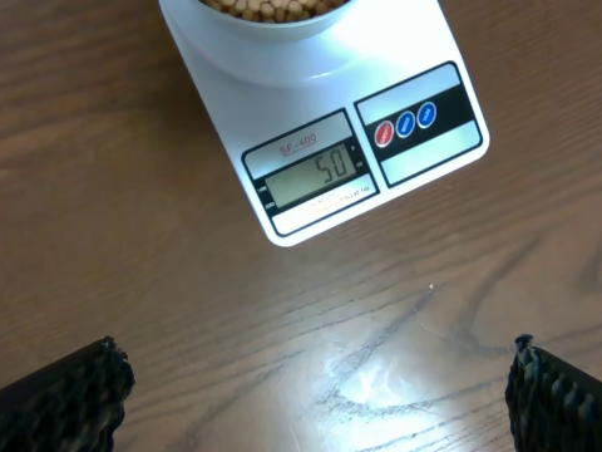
Prompt: depth of the spot at (x=532, y=80)
Answer in m.
Response: 0.262 meters

Prompt: I need to know which is nearer the camera, the spot at (x=321, y=387) or the spot at (x=585, y=431).
Response: the spot at (x=585, y=431)

Prompt: hey which is further back, the spot at (x=286, y=74) or the spot at (x=435, y=279)
Response: the spot at (x=435, y=279)

